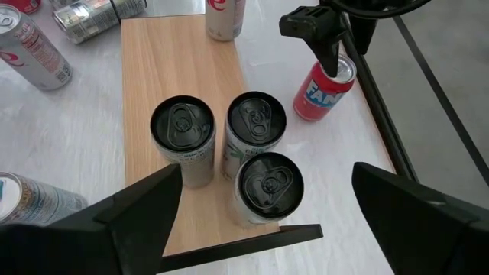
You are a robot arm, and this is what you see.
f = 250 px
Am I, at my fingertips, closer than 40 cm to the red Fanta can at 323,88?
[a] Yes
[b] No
a
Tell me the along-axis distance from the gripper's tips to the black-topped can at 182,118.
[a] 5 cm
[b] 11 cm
b
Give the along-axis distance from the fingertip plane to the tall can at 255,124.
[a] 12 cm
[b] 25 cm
a
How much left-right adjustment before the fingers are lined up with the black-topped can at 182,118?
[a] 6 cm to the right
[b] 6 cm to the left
b
